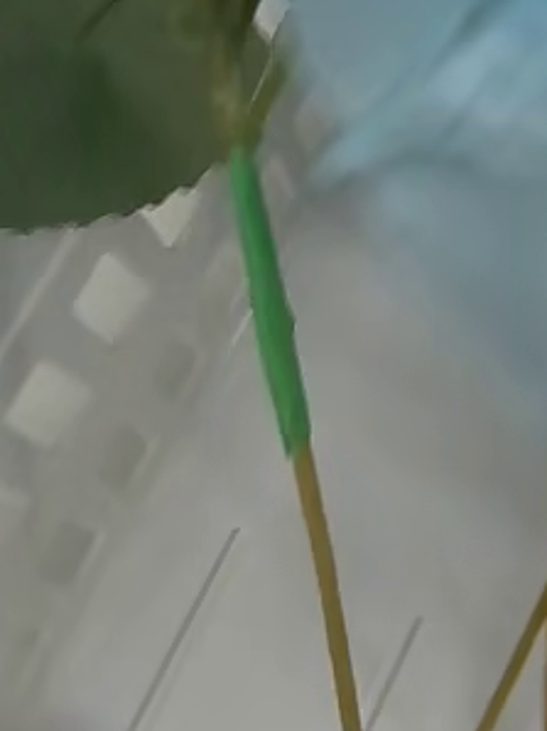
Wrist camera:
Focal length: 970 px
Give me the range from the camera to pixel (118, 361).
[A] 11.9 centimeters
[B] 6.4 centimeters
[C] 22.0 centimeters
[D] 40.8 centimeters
C
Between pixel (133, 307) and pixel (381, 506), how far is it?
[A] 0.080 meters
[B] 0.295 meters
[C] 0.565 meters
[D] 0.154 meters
A
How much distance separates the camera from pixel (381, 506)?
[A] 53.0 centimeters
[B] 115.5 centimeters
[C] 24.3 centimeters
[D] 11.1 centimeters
C
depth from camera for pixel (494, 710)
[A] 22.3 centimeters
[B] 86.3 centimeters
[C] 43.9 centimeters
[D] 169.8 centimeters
A
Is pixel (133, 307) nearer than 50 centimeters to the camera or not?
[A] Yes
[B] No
A
